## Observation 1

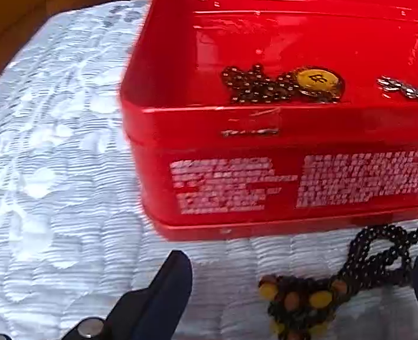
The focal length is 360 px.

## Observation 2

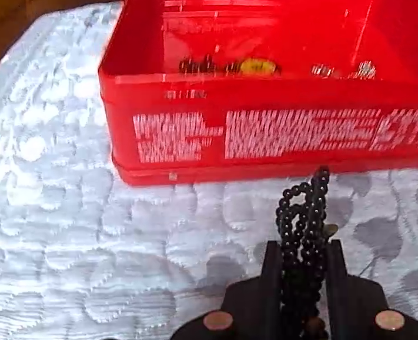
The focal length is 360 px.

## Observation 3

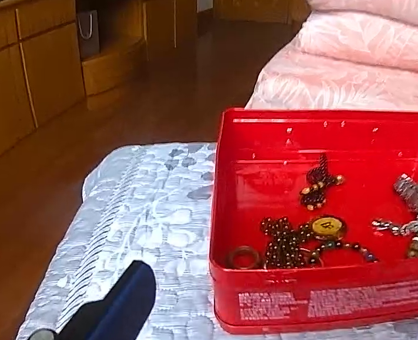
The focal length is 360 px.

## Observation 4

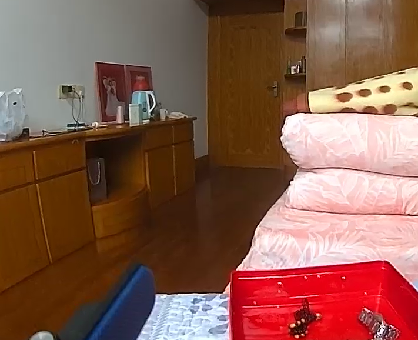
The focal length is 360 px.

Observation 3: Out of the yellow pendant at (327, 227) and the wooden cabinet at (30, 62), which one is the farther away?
The wooden cabinet.

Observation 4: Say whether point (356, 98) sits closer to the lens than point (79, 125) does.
Yes.

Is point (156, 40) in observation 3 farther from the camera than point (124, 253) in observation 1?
Yes.

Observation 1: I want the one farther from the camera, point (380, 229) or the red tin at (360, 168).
Point (380, 229).

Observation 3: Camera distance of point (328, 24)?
About 89.6 centimeters.

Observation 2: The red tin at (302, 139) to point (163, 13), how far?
About 23.5 centimeters.

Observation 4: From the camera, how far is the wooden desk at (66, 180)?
About 179.4 centimeters.

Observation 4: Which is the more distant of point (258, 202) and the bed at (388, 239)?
Point (258, 202).

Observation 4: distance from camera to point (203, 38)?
About 431.6 centimeters.

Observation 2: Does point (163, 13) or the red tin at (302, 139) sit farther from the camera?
Point (163, 13).

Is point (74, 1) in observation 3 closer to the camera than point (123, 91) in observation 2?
No.

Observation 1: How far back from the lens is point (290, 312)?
About 11.6 centimeters.

